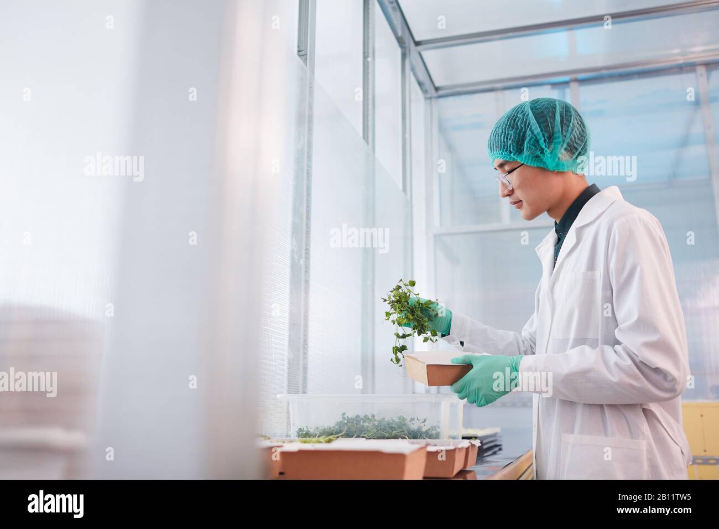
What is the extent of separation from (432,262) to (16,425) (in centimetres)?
293

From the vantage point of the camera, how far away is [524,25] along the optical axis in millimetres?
3295

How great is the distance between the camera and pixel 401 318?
4.71 ft

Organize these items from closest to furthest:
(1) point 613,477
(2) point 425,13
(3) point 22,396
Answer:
1. (3) point 22,396
2. (1) point 613,477
3. (2) point 425,13

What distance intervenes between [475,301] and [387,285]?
1170 millimetres

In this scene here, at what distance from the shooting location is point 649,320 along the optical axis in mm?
1065

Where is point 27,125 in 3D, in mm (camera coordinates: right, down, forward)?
(-602, -252, 1016)

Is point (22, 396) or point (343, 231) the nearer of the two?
point (22, 396)

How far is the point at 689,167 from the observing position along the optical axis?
3307mm

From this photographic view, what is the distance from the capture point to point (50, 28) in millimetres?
1062

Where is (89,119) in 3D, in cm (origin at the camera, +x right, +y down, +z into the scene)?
(-49, -26, 101)

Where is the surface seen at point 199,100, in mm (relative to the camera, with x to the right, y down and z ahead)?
(-288, -295, 1012)

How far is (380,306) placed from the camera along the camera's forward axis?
92.5 inches

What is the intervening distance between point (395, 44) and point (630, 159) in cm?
157

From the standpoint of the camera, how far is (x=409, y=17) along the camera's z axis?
3215 millimetres

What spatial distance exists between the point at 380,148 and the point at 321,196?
1116mm

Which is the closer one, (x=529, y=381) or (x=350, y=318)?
(x=529, y=381)

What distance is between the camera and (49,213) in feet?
3.21

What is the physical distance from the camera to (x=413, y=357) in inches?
48.9

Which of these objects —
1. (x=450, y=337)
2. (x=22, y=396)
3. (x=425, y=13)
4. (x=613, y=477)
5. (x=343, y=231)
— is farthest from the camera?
(x=425, y=13)

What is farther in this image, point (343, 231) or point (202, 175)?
point (343, 231)

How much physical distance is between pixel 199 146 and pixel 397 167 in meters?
2.18

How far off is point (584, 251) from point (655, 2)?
2.55m
